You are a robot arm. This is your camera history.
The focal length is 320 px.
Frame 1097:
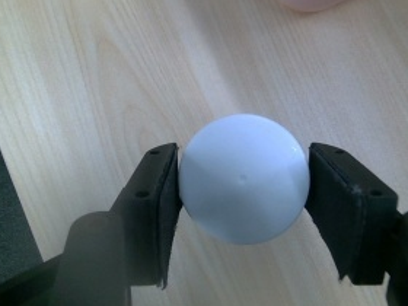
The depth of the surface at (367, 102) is 144 millimetres.
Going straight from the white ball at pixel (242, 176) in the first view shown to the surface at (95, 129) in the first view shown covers 100 millimetres.
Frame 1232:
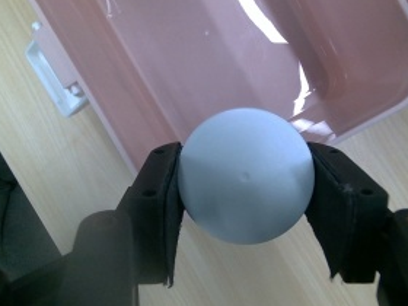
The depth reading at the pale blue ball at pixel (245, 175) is 88 millimetres.
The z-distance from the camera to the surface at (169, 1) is 271 millimetres.
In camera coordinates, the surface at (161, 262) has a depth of 77 millimetres.
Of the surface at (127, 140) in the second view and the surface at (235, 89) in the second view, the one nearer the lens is the surface at (127, 140) in the second view.
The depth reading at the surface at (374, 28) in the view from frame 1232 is 182 millimetres.
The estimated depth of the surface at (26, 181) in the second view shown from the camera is 307 millimetres.
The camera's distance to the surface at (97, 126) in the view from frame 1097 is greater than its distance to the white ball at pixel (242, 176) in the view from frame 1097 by 73 millimetres.
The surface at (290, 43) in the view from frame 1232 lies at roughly 269 millimetres from the camera.
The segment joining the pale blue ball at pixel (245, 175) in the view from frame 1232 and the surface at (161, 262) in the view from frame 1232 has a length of 32 millimetres.
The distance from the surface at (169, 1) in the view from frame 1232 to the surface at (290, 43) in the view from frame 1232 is 110 millimetres.
